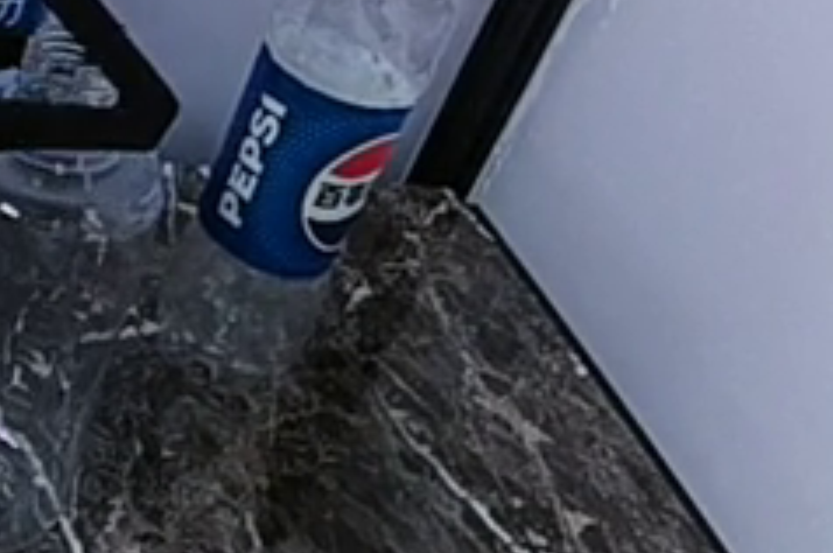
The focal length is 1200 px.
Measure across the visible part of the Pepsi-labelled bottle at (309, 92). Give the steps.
True span ≈ 5.6 cm
Edges: (256, 70), (401, 130)
Apparent span = √((401 - 256)² + (130 - 70)²) = 157 px
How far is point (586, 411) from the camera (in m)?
0.582
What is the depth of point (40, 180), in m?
0.311
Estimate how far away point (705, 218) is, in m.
0.588
